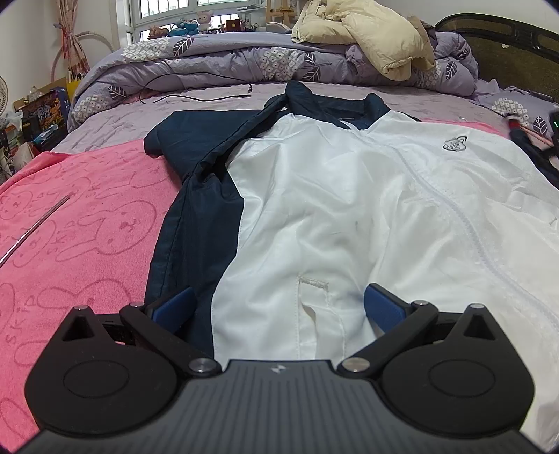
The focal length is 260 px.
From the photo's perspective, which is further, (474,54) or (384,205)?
(474,54)

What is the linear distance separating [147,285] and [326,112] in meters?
0.376

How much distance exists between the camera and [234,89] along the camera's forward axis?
2.371 feet

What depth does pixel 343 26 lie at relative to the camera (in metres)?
0.719

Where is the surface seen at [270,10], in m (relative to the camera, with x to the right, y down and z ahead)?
(-0.098, -1.906, 1.718)

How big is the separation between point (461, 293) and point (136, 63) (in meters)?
1.047

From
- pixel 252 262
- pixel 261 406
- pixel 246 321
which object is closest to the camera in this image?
pixel 261 406

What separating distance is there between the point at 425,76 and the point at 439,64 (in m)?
0.115

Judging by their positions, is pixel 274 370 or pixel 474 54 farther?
pixel 474 54

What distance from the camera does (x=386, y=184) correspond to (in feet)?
0.683

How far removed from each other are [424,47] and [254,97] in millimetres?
696

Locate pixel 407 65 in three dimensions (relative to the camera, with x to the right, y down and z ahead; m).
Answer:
(0.440, -0.567, 0.708)

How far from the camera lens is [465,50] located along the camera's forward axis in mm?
771

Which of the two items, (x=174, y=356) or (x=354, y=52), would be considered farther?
(x=354, y=52)

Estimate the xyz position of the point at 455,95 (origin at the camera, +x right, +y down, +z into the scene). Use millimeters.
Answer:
(775, -587, 869)

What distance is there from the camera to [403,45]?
64.3 centimetres

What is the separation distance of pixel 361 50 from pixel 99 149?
2.757ft

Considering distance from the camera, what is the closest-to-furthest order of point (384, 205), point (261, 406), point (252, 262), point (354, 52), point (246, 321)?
point (261, 406) < point (246, 321) < point (252, 262) < point (384, 205) < point (354, 52)

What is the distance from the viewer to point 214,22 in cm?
215.3

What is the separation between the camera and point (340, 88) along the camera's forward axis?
0.754 m

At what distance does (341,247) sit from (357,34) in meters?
0.894

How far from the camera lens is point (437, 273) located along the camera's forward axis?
0.144 metres

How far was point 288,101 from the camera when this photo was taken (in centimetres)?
38.0
